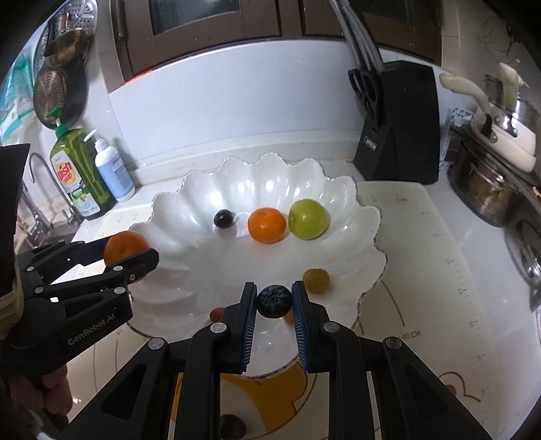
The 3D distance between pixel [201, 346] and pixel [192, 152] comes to 42 cm.
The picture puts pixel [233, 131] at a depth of 37 cm.
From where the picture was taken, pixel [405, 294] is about 20 cm away.
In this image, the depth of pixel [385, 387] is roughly 5 cm.
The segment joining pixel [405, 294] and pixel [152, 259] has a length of 26 cm.
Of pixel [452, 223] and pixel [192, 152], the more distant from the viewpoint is pixel [192, 152].
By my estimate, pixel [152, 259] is 15 cm from the camera.
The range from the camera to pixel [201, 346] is 6 cm.
